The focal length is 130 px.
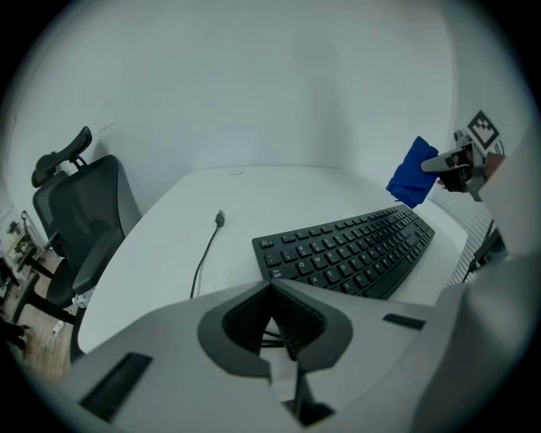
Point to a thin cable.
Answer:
(203, 258)

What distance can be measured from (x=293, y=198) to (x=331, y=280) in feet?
0.681

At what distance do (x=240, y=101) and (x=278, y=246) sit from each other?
1.713 ft

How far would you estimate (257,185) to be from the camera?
0.345 metres

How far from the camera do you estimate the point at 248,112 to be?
39.5 cm

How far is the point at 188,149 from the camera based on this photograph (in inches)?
16.84

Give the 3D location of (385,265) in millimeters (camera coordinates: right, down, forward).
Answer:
(146, 63, 124)

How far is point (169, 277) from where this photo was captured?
0.123 metres

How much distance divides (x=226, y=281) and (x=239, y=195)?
20.6 centimetres

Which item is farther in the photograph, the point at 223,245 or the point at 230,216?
the point at 230,216

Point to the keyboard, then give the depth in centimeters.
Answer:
[347,250], 14.1 centimeters

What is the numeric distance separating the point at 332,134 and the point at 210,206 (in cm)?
57.2

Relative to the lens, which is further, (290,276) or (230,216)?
(230,216)

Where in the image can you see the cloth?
[413,173]

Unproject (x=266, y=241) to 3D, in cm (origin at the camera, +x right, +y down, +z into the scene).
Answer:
(-0.5, 3.0, 14.8)

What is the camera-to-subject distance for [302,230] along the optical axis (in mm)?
168

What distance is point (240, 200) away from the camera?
10.79 inches

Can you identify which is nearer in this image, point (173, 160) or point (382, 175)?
point (173, 160)

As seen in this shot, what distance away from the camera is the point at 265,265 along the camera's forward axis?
12.6 cm

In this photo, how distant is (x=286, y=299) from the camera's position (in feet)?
0.267
